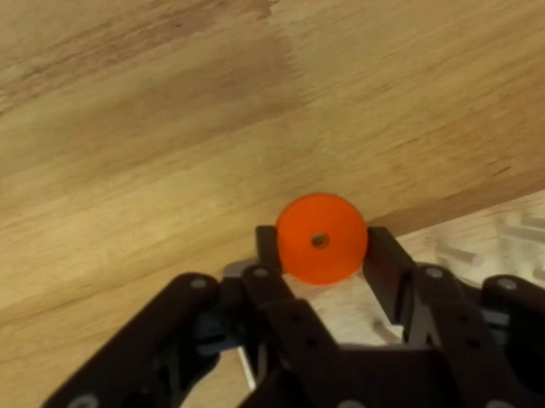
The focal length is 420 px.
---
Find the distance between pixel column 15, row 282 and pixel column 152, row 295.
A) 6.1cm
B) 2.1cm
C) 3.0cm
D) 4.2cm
A
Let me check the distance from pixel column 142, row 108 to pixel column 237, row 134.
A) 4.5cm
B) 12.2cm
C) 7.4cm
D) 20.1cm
A
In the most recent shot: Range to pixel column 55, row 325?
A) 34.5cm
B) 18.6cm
B
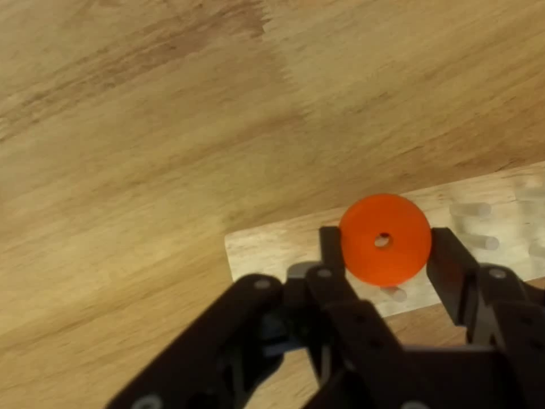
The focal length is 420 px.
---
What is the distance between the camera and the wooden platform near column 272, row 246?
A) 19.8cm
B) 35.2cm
A
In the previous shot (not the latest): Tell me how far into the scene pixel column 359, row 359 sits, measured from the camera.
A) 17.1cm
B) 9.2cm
B
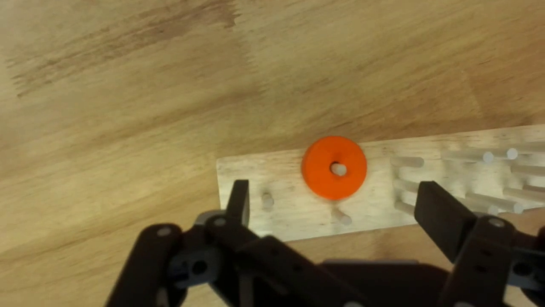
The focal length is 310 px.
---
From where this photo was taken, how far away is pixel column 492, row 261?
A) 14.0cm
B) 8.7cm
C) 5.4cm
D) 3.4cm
B
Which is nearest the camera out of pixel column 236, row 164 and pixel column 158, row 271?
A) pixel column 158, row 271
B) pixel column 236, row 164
A
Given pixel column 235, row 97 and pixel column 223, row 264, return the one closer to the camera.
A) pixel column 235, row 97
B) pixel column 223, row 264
B
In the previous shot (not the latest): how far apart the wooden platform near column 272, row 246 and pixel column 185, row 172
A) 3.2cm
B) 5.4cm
B
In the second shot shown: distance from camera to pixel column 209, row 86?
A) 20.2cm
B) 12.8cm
A
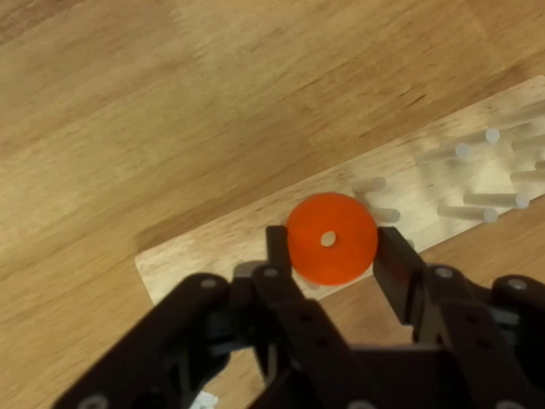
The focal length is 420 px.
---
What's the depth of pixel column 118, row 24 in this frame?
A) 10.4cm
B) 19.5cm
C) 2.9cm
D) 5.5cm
B
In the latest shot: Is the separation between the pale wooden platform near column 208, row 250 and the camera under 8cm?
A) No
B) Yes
A
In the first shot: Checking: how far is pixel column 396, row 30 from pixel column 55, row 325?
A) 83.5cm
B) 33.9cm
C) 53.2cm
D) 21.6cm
D
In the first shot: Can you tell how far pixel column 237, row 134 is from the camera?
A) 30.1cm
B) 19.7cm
B
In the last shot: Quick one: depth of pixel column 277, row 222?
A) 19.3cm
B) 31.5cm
A
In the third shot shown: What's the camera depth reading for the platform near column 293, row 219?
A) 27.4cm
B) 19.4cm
B
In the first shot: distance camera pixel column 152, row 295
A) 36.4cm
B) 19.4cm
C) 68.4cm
B
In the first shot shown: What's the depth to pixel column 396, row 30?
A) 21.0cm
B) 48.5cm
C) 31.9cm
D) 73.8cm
A
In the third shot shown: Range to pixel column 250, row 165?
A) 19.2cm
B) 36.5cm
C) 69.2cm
A
